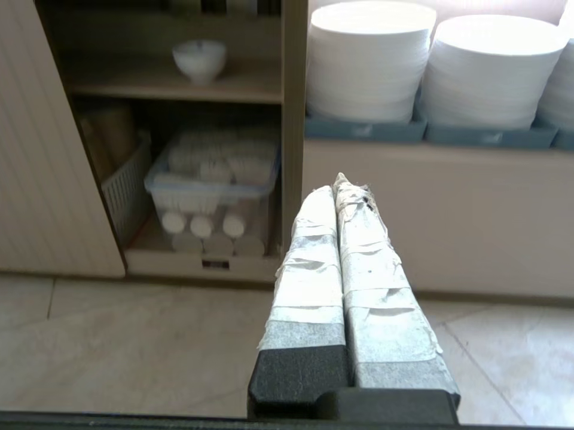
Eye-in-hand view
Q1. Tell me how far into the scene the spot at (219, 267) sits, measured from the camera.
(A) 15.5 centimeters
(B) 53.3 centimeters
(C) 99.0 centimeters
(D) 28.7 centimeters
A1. C

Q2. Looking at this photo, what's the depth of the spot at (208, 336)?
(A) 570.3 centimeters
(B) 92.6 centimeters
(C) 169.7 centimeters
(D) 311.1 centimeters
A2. B

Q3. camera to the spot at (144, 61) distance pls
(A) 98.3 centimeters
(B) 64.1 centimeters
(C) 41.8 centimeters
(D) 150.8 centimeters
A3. A

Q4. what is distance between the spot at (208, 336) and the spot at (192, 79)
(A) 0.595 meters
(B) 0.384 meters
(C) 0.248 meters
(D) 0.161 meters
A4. A

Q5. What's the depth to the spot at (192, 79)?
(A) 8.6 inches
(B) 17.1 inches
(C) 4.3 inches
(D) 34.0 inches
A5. D

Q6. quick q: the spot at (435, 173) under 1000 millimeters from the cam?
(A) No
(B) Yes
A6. B

